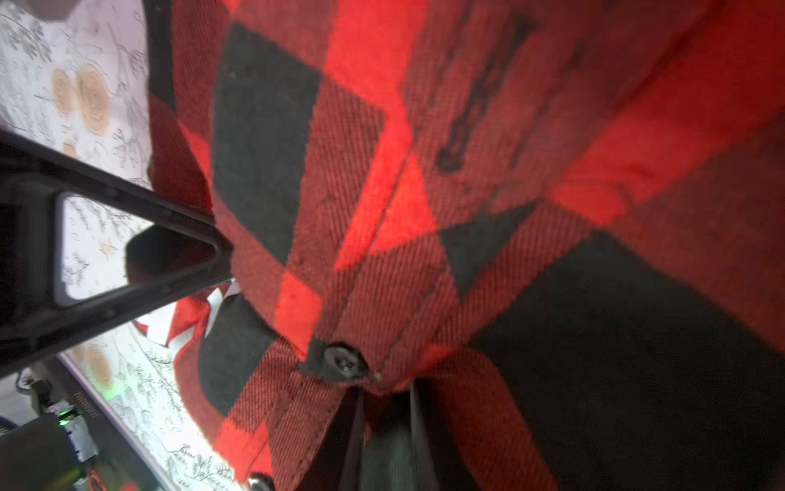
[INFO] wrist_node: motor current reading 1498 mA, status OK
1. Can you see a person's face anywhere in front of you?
No, there's no face in view.
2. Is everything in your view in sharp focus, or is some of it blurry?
Some of it is blurry, especially the fabric closest to the camera at the top and right.
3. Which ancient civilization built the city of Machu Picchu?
Machu Picchu was built by the Inca, in what is now Peru.
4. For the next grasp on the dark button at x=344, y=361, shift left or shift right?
Left.
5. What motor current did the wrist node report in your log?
The wrist node reported a motor current of 1498 mA.
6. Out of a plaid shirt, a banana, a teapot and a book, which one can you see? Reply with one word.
Shirt
